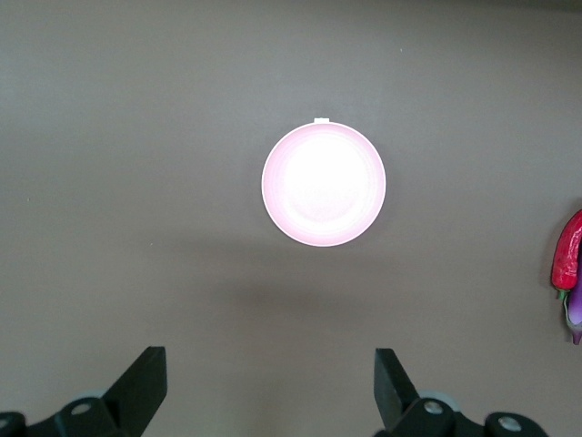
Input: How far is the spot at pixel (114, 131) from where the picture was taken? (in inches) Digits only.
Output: 22.8
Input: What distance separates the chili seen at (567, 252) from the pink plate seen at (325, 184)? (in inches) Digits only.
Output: 16.3
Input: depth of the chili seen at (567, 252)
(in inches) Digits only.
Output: 22.6
